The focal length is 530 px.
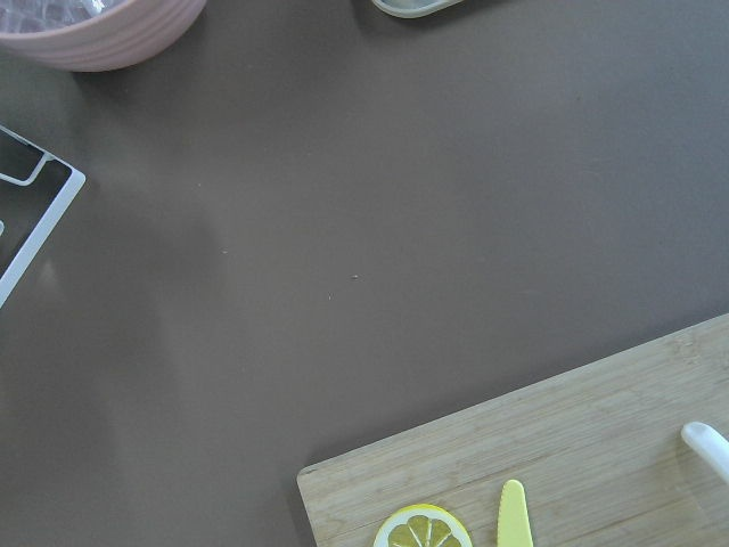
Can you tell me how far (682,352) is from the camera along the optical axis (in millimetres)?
316

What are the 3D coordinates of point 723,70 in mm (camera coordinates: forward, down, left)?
(363, -143, -248)

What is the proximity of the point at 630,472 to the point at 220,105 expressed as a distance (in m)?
0.358

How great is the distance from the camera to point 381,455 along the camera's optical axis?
0.315 metres

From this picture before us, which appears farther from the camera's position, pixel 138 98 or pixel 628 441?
pixel 138 98

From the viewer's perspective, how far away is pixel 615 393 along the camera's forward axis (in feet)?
1.029

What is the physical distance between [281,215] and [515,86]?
0.187 m

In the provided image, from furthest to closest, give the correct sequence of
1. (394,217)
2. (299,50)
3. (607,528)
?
(299,50)
(394,217)
(607,528)

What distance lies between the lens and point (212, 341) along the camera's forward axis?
349 mm

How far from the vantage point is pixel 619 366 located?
316 millimetres

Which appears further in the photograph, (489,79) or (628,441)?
(489,79)

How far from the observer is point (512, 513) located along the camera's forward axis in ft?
0.990

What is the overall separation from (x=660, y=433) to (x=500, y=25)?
291mm

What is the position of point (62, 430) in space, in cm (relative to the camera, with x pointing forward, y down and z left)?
(34.4, 10.0, 19.7)

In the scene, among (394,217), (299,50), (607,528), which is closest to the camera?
(607,528)

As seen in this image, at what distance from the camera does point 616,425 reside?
310mm

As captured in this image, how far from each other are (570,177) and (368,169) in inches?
5.35

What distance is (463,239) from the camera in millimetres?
352

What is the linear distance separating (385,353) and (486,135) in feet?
0.542

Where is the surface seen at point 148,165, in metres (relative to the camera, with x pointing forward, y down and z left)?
(0.377, -0.079, 0.154)

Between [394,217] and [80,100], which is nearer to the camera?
[394,217]

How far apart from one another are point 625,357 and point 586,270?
0.060m

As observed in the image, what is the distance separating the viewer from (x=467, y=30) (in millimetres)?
382
